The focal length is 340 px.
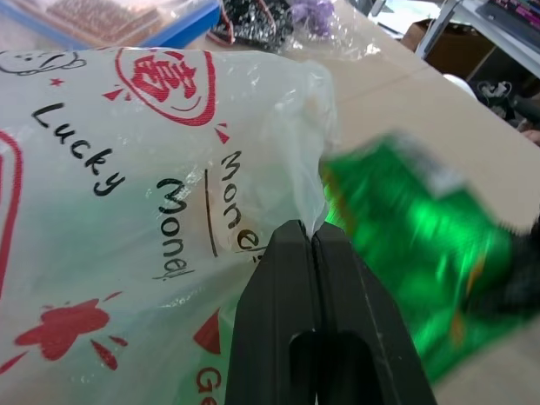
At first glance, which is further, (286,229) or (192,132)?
(192,132)

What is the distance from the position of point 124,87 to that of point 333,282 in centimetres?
10.5

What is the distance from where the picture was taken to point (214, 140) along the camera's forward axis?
12.5 cm

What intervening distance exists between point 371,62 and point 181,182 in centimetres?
53.4

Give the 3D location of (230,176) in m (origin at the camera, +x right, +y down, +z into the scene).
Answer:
(-0.014, -0.009, 0.119)

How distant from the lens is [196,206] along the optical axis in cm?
11.7

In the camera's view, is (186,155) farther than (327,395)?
Yes

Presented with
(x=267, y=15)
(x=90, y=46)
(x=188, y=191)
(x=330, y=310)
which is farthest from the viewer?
(x=267, y=15)

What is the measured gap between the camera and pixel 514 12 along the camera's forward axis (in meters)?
1.17

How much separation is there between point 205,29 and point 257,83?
0.890 feet

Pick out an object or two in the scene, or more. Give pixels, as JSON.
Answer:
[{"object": "plastic bag", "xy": [121, 212]}]

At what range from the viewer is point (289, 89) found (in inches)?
5.18

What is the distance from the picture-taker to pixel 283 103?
0.13 meters

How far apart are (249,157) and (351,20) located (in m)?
0.63

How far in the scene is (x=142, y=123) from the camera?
0.12 m

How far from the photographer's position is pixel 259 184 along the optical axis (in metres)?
0.11

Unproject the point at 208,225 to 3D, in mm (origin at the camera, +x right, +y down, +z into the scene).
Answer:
(-21, 8, 115)

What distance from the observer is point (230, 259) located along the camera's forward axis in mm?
109
